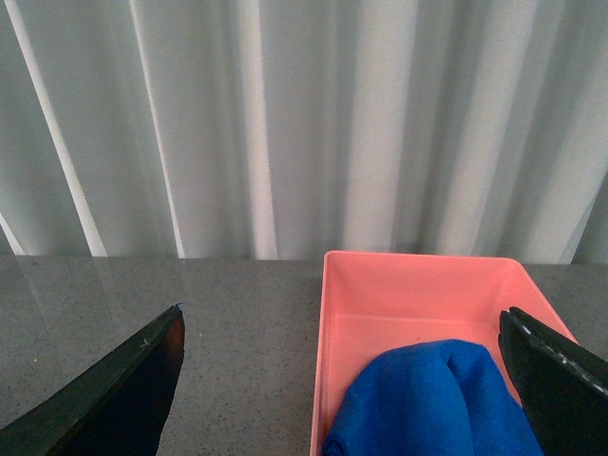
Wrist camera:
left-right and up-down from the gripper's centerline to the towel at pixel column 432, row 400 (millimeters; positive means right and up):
+102, -217
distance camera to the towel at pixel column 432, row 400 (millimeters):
323
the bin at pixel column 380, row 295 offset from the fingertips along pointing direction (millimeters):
320
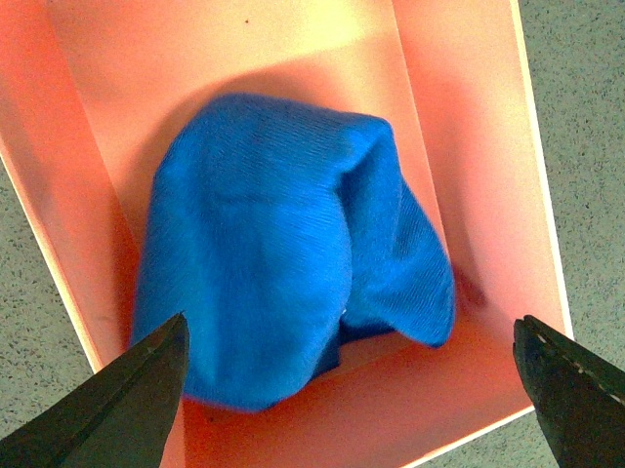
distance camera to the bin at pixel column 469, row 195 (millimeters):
249
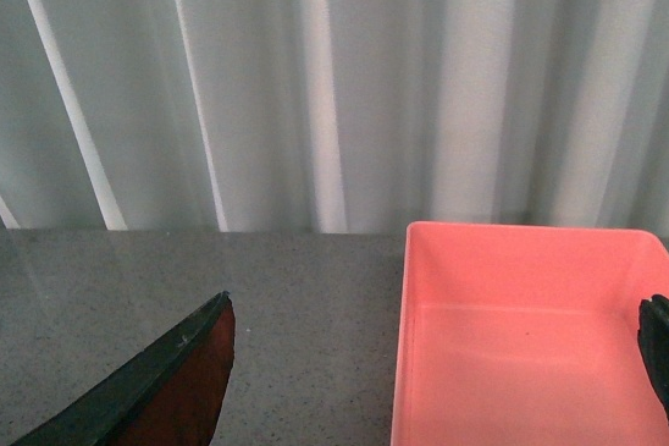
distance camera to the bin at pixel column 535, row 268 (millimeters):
496
